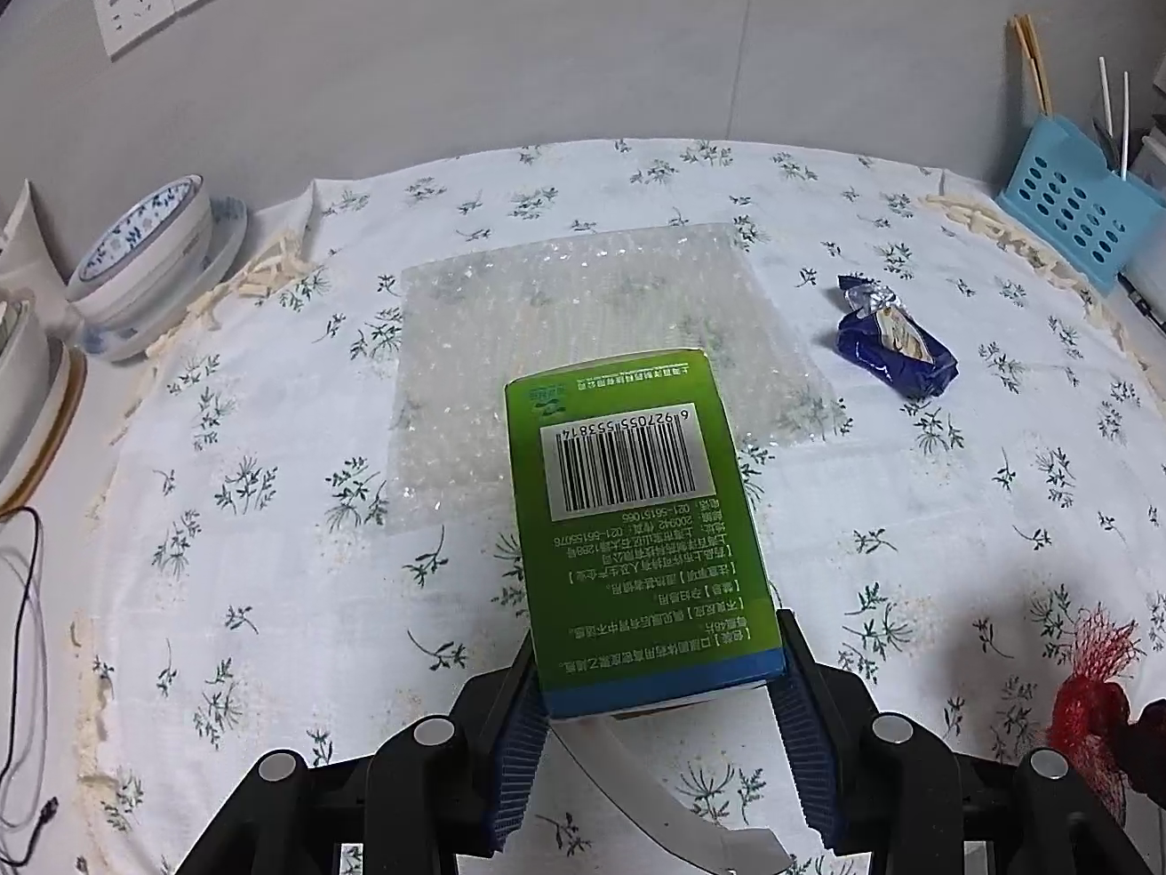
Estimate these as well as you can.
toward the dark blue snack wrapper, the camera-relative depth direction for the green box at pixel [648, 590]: farther
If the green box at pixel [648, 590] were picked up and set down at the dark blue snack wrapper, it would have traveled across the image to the right.
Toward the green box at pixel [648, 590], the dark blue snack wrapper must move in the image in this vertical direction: down.
